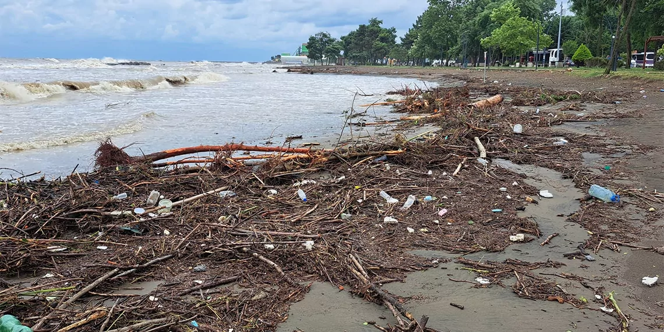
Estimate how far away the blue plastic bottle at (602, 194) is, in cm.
443.0
